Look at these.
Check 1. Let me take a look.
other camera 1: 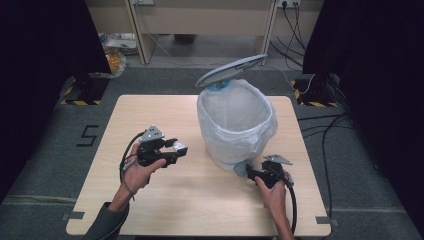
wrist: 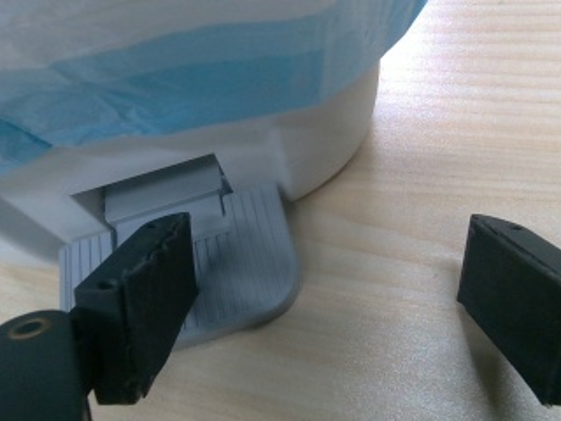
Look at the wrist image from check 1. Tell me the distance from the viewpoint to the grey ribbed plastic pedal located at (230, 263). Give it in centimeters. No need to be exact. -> 11cm
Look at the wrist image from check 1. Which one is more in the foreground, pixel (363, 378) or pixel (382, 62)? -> pixel (363, 378)
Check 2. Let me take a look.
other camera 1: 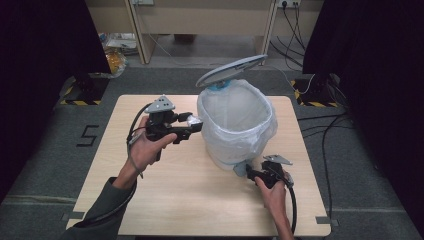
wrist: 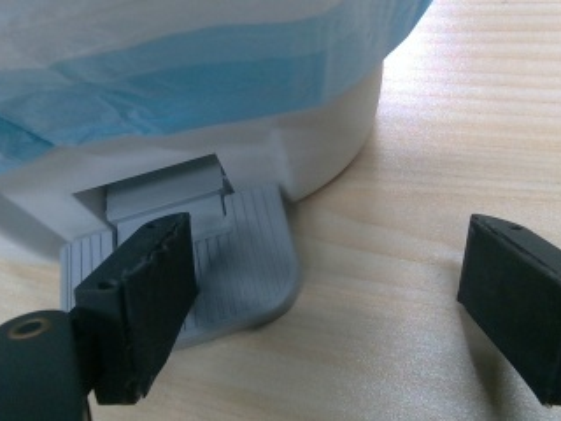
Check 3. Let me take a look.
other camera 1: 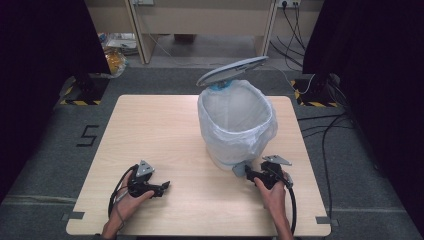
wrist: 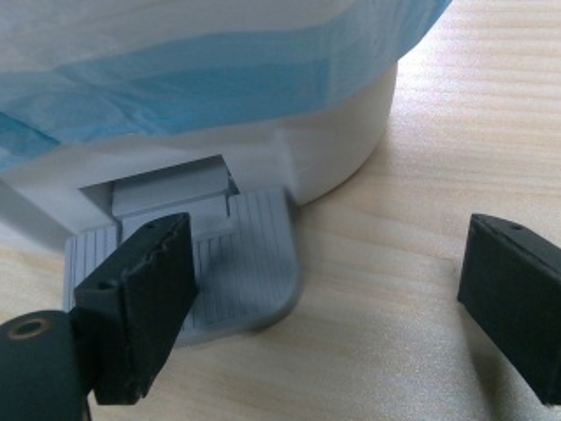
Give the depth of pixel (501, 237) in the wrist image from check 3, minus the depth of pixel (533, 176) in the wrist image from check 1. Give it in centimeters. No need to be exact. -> -5cm
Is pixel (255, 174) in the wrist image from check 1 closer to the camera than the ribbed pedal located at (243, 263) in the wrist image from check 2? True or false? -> false
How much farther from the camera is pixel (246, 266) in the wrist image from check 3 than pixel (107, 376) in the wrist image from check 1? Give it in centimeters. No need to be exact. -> 3cm
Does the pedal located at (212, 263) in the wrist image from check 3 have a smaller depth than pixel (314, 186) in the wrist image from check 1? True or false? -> true
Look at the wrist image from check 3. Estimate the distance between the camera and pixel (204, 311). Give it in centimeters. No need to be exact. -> 9cm
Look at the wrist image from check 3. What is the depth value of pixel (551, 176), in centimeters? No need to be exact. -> 12cm
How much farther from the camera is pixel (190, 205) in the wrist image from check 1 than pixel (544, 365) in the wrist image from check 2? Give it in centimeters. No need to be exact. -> 6cm
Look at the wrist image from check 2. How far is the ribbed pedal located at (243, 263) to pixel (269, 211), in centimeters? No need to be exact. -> 2cm
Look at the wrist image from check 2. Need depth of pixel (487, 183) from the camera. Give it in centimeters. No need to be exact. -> 12cm
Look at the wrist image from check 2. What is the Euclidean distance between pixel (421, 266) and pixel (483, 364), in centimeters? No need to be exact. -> 3cm
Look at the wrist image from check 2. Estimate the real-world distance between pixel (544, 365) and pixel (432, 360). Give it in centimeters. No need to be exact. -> 4cm
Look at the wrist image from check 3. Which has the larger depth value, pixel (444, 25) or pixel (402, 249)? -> pixel (444, 25)
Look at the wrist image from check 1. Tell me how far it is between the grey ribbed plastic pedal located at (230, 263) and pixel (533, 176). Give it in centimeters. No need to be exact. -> 10cm
